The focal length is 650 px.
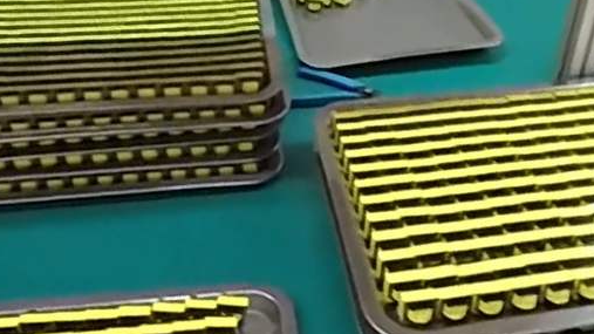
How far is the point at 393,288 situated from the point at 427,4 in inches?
29.82

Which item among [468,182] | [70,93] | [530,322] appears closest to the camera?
[530,322]

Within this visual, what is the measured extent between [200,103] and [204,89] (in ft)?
0.04

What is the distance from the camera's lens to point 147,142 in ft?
2.15

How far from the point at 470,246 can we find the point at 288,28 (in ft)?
1.70

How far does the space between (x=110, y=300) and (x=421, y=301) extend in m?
0.26

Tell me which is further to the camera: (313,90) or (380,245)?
(313,90)

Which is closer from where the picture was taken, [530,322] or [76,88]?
[530,322]

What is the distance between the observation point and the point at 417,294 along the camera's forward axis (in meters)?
0.44

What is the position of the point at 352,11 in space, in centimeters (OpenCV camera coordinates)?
(8.9, -25.1, 102.8)

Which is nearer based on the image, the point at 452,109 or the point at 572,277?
the point at 572,277

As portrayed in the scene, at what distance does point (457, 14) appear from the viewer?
112.5 centimetres

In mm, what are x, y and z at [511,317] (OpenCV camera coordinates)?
(144, 100, 443)

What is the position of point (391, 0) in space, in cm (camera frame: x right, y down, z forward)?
(15.8, -27.8, 106.2)

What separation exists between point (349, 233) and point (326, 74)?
39.6 cm

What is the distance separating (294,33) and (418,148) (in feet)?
1.30

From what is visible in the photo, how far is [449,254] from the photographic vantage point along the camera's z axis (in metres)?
0.47

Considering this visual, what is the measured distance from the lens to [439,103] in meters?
0.62

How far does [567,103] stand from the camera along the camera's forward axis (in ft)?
2.03

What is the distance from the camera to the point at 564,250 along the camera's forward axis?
1.546 feet

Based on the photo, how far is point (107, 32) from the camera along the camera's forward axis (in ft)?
2.32

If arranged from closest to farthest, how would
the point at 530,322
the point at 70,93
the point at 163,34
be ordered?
the point at 530,322
the point at 70,93
the point at 163,34

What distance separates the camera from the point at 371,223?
498 millimetres
